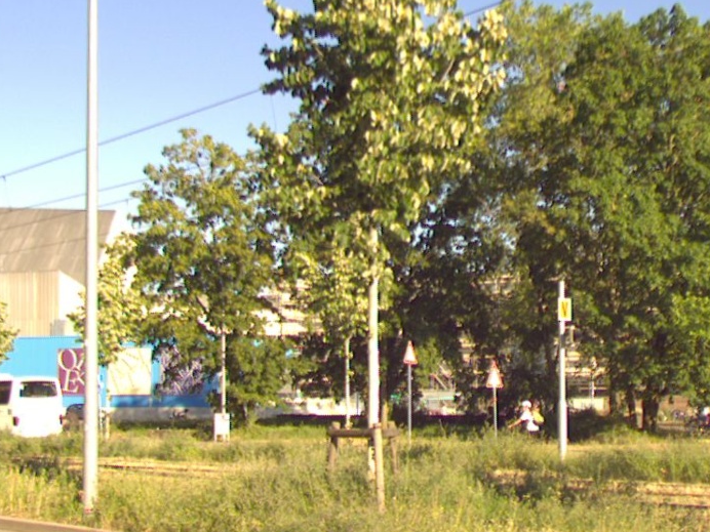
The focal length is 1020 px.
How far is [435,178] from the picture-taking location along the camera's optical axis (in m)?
10.2

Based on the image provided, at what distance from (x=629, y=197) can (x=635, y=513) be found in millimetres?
29093

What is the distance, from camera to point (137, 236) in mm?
50132

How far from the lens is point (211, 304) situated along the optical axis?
52721 mm

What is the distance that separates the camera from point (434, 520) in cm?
786

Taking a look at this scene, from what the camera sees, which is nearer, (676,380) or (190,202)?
(676,380)

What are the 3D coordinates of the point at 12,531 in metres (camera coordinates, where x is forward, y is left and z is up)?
(11.47, 3.82, -2.90)

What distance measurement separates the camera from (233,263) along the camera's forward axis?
1924 inches

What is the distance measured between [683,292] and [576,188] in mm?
6125

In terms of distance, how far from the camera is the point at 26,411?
49937 mm

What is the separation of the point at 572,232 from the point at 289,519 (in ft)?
101

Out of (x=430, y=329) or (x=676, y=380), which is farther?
(x=430, y=329)

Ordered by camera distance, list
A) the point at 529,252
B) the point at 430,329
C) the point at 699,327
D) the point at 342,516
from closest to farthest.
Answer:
1. the point at 342,516
2. the point at 699,327
3. the point at 529,252
4. the point at 430,329

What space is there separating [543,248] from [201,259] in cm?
1672

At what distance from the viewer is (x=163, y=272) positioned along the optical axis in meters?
49.5

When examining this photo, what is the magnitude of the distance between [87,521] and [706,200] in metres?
34.1

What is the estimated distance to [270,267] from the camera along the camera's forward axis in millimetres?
46366

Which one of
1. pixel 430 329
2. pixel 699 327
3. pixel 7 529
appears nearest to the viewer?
pixel 7 529

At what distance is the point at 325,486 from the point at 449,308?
3691cm

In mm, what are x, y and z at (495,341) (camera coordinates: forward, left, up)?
(47924, -6651, -3491)

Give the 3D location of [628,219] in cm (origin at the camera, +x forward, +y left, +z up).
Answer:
(3622, -974, 158)

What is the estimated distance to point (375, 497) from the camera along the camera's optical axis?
929 centimetres

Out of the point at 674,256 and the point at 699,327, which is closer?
the point at 699,327
